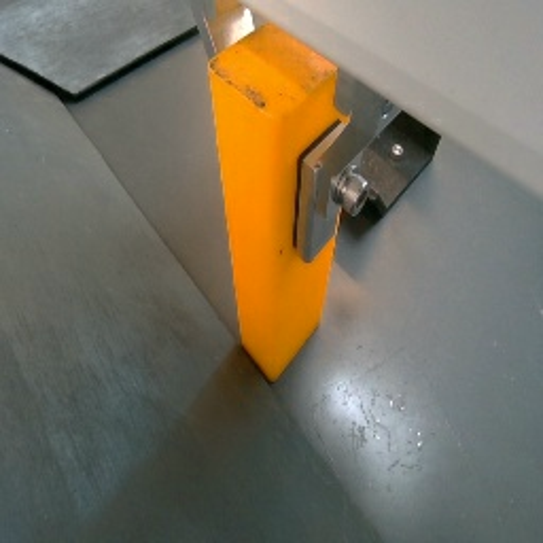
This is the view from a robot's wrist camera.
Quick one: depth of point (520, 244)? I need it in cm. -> 25.8 cm.
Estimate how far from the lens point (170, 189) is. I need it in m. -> 0.290 m.
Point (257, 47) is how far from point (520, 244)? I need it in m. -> 0.253 m.
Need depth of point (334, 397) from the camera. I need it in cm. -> 20.9 cm.
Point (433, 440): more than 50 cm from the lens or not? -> No.
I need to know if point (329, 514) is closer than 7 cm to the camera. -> No.
